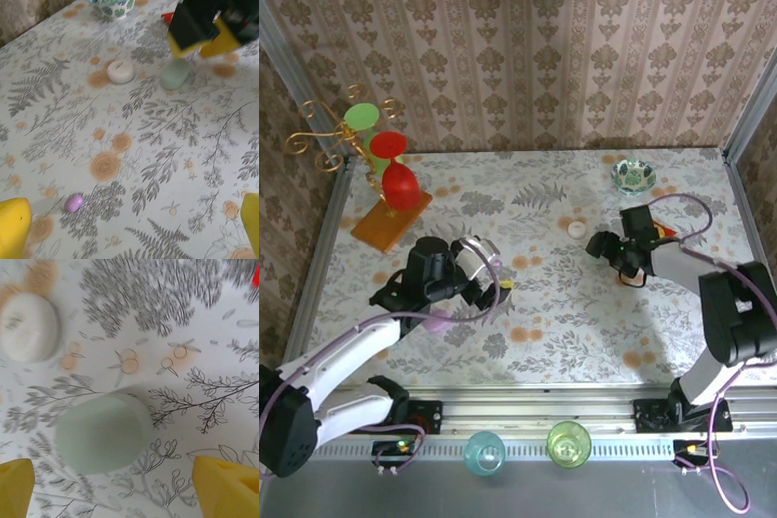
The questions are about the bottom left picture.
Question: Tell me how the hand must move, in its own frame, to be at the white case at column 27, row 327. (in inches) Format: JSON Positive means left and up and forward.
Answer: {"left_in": 2.2, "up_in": 1.9, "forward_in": 2.9}

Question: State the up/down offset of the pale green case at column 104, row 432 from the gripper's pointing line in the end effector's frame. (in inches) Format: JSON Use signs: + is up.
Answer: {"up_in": 0.1}

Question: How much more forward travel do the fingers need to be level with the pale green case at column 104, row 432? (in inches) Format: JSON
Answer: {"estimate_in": 0.9}

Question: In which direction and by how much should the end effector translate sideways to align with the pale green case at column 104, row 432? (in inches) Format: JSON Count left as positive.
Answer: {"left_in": 0.2}

